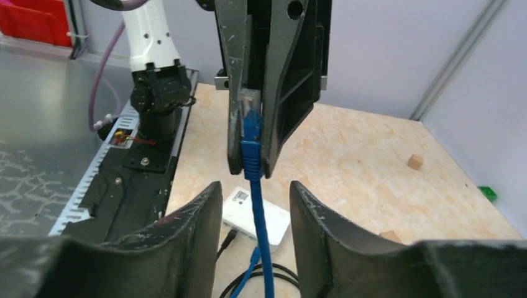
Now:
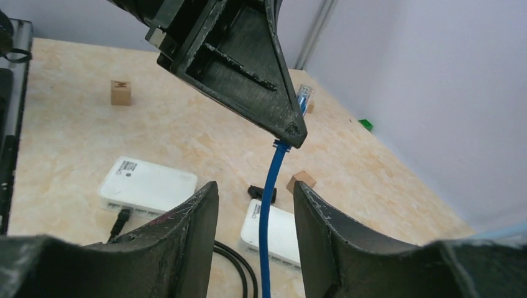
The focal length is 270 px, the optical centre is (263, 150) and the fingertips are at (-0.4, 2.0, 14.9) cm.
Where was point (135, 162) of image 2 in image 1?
[247, 193]
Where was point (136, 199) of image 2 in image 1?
[242, 224]
